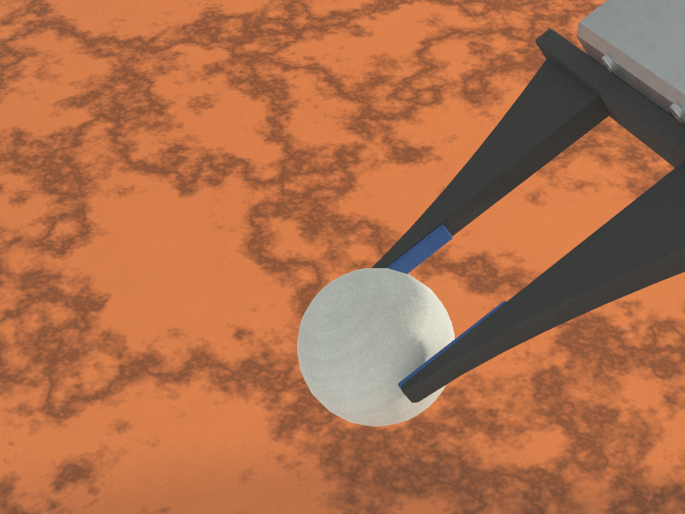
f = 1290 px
- How far away does the ball at [371, 344] sit from the point where this was shot (cm)? Reply in plain English.
- The ball at [371, 344] has a depth from the camera of 30.6 cm.
- How far away does pixel [447, 332] sit from the point where this was shot (cm)? Reply in plain English.
- Pixel [447, 332] has a depth from the camera of 31.6 cm.
- How far away does pixel [582, 487] sit from the point where this was shot (cm)? Reply in plain English.
- Pixel [582, 487] has a depth from the camera of 65.4 cm.
